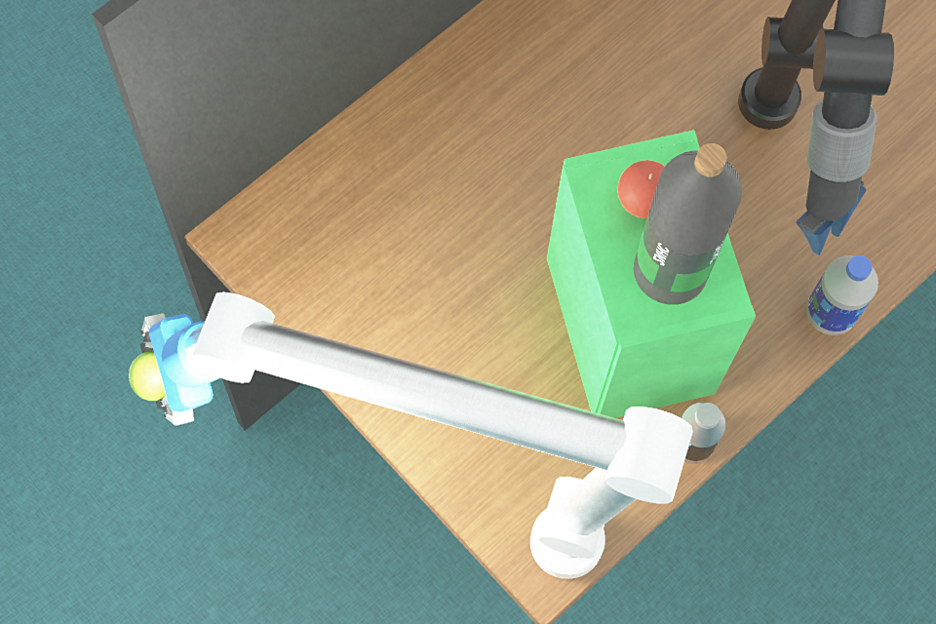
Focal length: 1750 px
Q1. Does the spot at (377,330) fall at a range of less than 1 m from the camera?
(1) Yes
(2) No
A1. (2) No

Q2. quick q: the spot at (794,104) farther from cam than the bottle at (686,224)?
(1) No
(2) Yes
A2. (2) Yes

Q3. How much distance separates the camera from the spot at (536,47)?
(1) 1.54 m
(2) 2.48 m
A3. (2) 2.48 m

